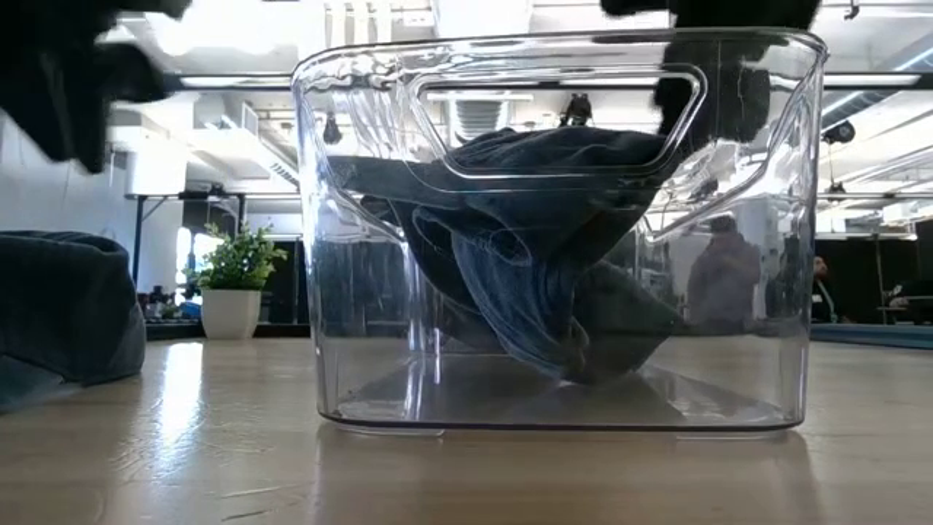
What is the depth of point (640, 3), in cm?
28.0
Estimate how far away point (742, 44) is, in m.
0.197
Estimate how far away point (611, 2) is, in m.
0.283
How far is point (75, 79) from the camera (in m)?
0.299
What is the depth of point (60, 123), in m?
0.263
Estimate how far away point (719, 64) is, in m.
0.197
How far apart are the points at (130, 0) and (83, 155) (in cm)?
10.1
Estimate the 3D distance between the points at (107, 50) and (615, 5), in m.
0.334
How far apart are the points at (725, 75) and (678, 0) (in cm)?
5.4
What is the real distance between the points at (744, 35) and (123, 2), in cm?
35.3
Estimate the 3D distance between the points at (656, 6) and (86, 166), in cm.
35.7
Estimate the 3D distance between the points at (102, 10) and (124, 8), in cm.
1.3
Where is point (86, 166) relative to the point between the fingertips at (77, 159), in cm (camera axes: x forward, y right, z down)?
1.1, -0.3, 0.2
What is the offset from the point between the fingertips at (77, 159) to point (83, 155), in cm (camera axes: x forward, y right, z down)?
1.1, -0.5, -0.5
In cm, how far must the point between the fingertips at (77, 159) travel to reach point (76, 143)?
1.9
